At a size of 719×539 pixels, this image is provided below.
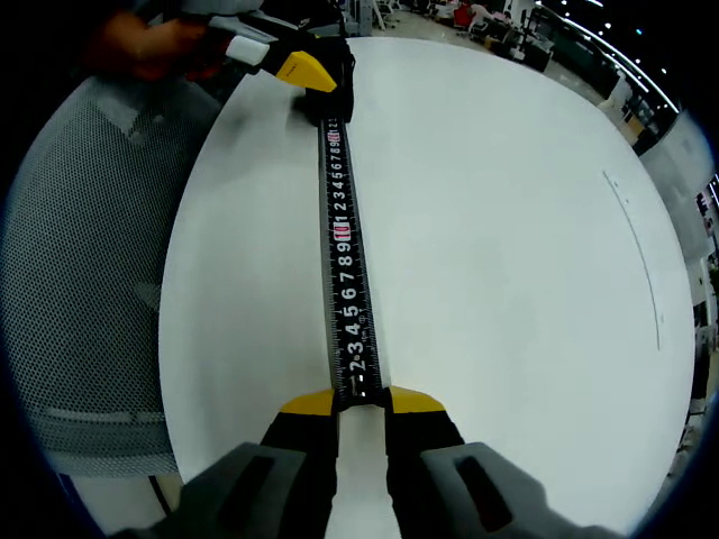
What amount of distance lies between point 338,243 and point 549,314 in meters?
0.166

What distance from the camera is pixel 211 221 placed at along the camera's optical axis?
0.540 feet

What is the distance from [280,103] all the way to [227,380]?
29.5 cm

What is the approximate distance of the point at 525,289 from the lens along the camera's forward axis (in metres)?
0.147

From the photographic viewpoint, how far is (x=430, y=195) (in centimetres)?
17.0

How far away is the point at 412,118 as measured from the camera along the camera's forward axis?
0.668ft

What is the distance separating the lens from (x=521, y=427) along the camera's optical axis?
0.377 ft

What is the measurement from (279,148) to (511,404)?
0.282 m

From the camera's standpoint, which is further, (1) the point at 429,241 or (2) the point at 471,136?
(2) the point at 471,136

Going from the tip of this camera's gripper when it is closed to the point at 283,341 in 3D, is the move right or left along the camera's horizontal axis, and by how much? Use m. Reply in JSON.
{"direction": "left", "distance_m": 0.053}

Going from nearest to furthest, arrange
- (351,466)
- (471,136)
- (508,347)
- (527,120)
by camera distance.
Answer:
(351,466), (508,347), (471,136), (527,120)

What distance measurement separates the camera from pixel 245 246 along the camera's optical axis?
0.157 meters

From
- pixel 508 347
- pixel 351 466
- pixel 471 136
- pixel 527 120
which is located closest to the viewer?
pixel 351 466

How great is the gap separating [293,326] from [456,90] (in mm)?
352

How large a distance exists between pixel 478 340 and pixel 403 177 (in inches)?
5.21

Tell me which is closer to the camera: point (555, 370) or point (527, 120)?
point (555, 370)

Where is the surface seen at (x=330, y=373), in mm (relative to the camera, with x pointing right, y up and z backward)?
(-19, -55, -129)

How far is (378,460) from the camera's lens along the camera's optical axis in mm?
113

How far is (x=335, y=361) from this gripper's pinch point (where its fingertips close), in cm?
2.6

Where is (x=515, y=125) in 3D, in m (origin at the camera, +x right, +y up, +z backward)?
(0.198, 0.200, -0.215)

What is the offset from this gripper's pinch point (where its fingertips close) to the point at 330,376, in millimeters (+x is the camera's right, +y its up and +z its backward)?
(-23, 5, -3)

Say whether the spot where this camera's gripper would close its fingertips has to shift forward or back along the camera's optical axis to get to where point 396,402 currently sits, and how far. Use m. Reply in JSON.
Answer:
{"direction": "back", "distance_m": 0.036}

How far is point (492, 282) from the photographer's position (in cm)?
14.8

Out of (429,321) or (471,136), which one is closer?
(429,321)

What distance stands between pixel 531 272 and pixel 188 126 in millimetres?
407

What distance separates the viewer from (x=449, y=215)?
0.540 feet

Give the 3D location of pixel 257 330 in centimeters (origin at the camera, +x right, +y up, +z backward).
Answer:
(-6.7, -3.4, -13.8)
